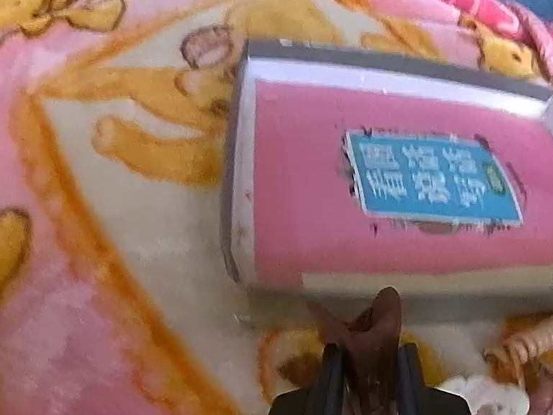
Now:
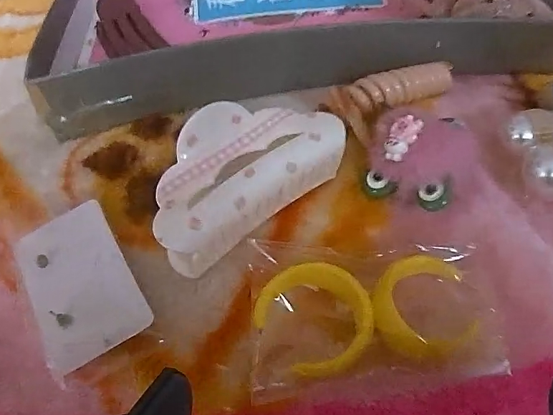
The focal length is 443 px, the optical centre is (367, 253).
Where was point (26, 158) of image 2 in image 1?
[197, 335]
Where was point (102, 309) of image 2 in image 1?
out of view
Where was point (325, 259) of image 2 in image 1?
out of view
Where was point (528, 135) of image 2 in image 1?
out of view
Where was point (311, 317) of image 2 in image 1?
out of view
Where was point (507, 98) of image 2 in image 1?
out of view
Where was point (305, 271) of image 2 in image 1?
out of view
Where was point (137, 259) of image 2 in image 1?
out of view
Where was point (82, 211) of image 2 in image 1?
out of view
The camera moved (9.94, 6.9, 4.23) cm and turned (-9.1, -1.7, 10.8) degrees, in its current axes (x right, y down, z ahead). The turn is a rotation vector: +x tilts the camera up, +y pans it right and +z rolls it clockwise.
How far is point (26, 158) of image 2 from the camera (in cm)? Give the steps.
In image 1: (197, 335)
Lens distortion: too large to triangulate
Depth by eye ~ 16.4 cm
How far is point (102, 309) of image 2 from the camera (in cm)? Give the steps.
In image 1: out of view, so can't triangulate
Depth by eye ~ 12.5 cm
